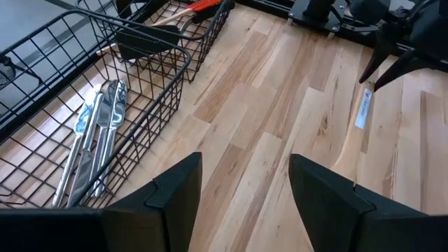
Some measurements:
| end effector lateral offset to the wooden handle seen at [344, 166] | 18.6 centimetres right. |
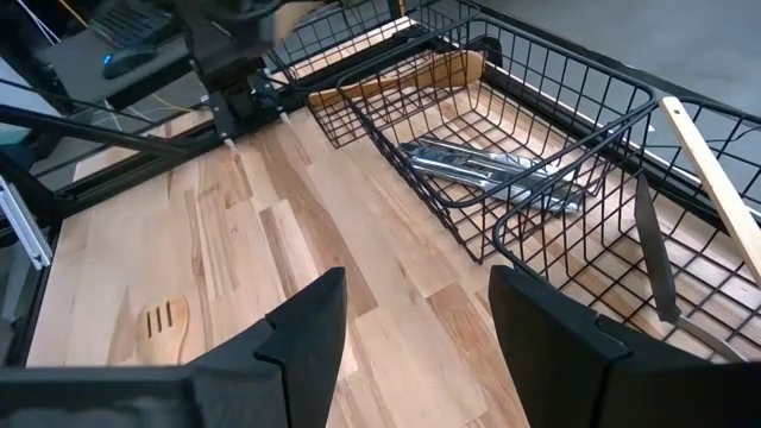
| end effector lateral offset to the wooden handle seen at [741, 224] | 22.8 centimetres right. |
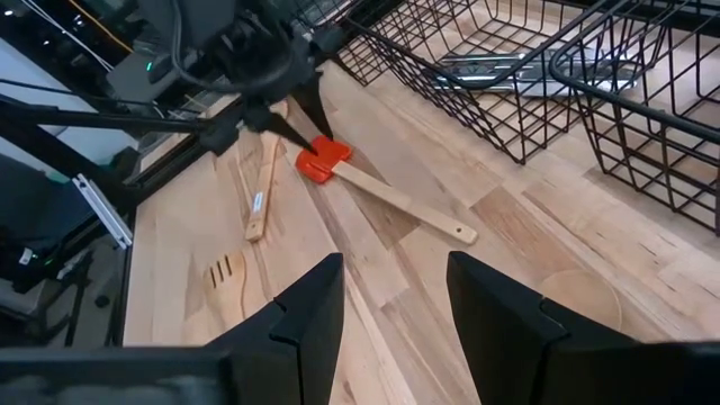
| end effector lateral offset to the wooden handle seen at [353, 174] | 2.7 centimetres left. |
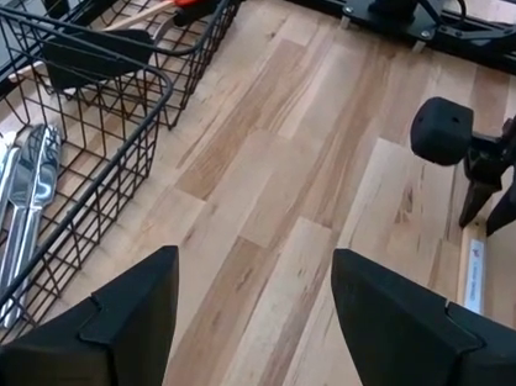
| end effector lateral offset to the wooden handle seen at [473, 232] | 24.2 centimetres right. |
